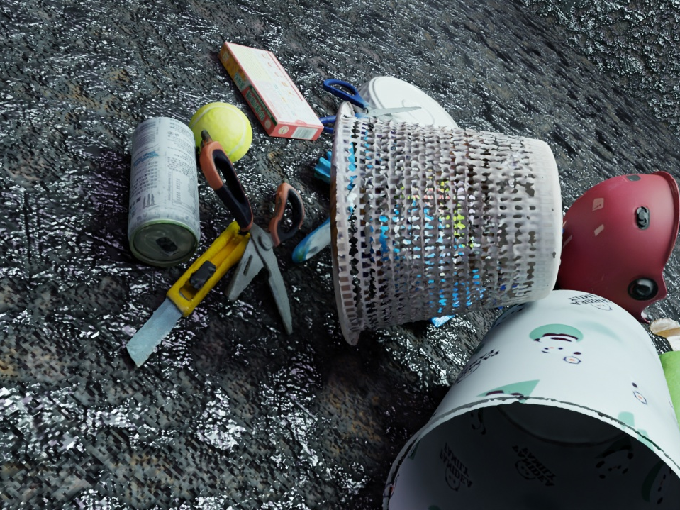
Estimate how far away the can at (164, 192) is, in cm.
59.2
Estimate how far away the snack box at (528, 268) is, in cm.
89.6
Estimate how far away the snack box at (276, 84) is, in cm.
85.6
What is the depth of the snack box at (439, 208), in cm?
87.6
